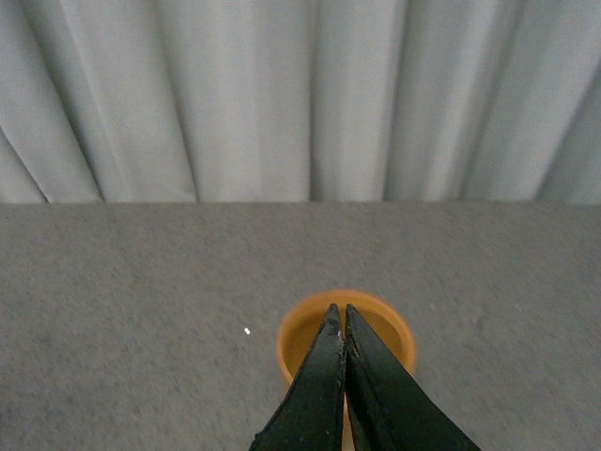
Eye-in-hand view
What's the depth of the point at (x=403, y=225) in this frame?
Close to 52.3 cm.
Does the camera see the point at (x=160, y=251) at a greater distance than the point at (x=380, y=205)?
no
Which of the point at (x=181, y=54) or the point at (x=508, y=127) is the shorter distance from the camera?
The point at (x=181, y=54) is the nearer one.
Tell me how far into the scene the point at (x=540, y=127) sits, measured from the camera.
51.8 cm, roughly.
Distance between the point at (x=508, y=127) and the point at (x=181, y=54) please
About 46.7 cm, straight-line.
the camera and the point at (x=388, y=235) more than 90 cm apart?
no
